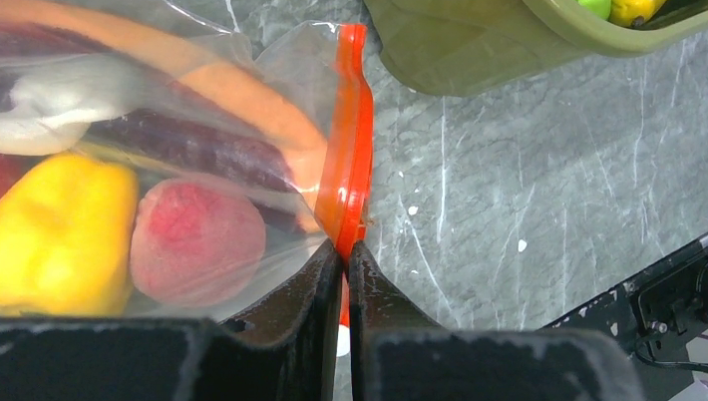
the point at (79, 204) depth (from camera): 8.1 in
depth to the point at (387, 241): 12.6 in
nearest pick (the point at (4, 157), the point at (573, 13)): the point at (573, 13)
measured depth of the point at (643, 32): 7.2 in
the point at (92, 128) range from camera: 8.7 in
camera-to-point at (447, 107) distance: 13.5 in
